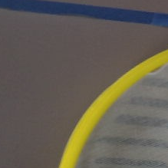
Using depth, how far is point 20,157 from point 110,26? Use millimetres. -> around 117 millimetres
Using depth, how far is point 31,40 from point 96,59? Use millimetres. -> around 49 millimetres
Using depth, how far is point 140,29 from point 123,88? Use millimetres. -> around 77 millimetres
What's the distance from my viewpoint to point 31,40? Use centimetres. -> around 27.1 centimetres
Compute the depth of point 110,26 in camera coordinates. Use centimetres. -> around 27.4 centimetres
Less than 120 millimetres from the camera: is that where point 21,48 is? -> no
